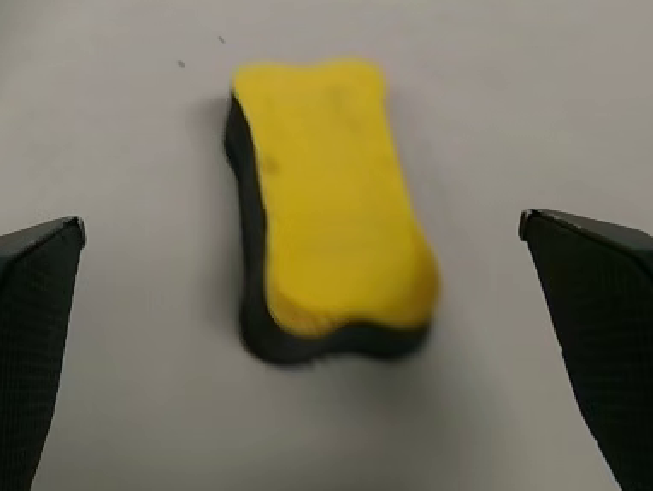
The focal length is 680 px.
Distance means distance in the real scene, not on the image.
Input: Measure the straight-line distance from pixel (349,399) to pixel (436,368).
Output: 0.7 inches
Input: Measure the straight-line distance from pixel (289,409) to pixel (4,462).
(a) 2.1 inches (b) 3.0 inches (c) 1.5 inches
Output: (b) 3.0 inches
Input: Measure the straight-line distance from pixel (269,89) to pixel (556,274).
(a) 1.7 inches (b) 0.9 inches (c) 3.1 inches (d) 5.8 inches
Output: (c) 3.1 inches
Input: Estimate the camera's range to pixel (289,409).
(a) 5.5 inches (b) 3.4 inches
Output: (a) 5.5 inches
Input: What is the depth value of pixel (349,399)?
(a) 3.0 inches (b) 5.6 inches (c) 1.7 inches
Output: (b) 5.6 inches
Input: What's the camera's distance to pixel (436,368)?
(a) 5.7 inches (b) 10.4 inches (c) 19.0 inches (d) 34.6 inches
Output: (a) 5.7 inches
